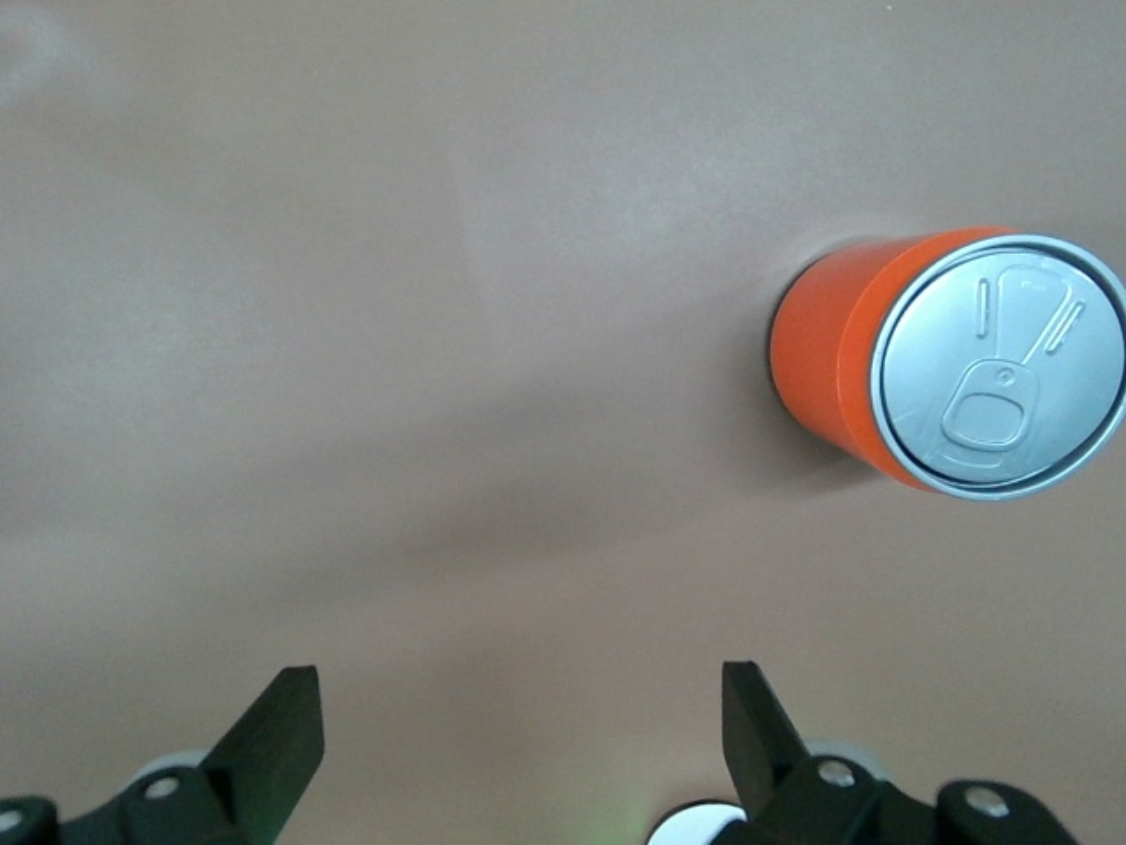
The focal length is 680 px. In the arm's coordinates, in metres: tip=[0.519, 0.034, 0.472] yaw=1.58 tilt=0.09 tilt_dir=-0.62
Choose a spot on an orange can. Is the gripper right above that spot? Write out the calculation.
Orange can: at (950, 361)
Going straight down, the gripper lands at: (576, 394)
Gap right in the picture ≈ 0.235 m
Gap up in the picture ≈ 0.047 m
Picture right, in the arm's axes = (cos(yaw), sin(yaw)) = (cos(1.58), sin(1.58)) = (-0.009, 1.000)
Picture up, in the arm's axes = (-sin(yaw), cos(yaw)) = (-1.000, -0.009)
Move = gap right · picture right + gap up · picture up = 0.235 · (-0.009, 1.000) + 0.047 · (-1.000, -0.009) = (-0.049, 0.235) m
Goal = tip + move = (0.519, 0.034) + (-0.049, 0.235) = (0.470, 0.269) m
Length of the move = √((-0.049)² + 0.235²) = 0.240 m
Lined up (within 0.02 m)? 0.240 ≥ 0.02, so no
